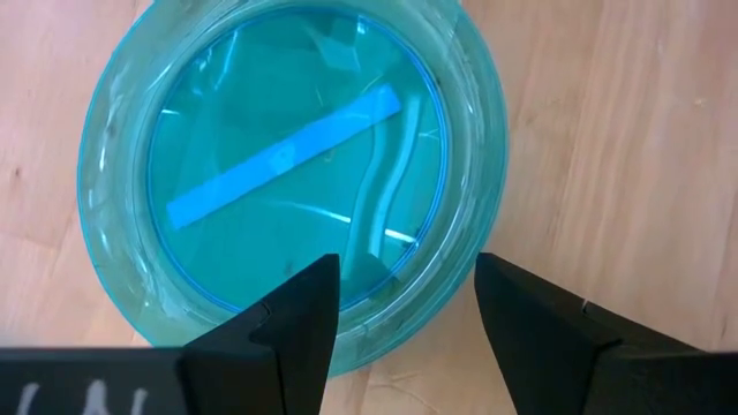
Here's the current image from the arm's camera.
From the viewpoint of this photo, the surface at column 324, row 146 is 13 cm away.
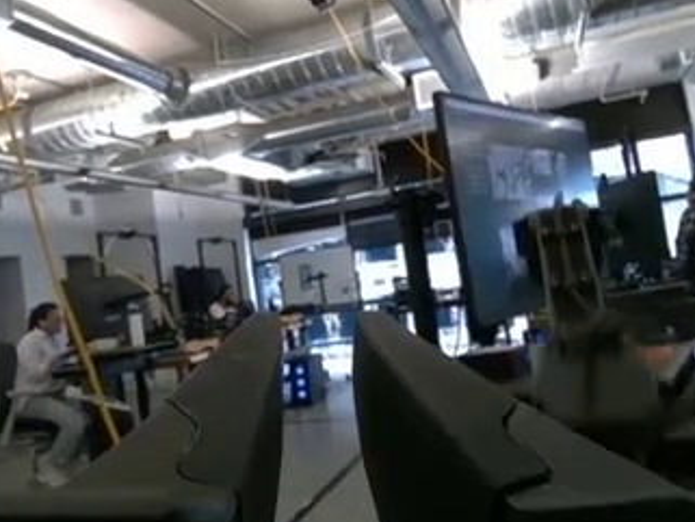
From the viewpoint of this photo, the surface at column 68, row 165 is 542 cm away.
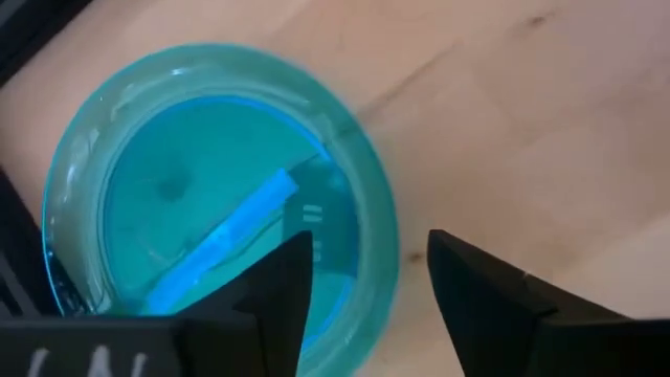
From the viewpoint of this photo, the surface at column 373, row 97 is 13 cm away.
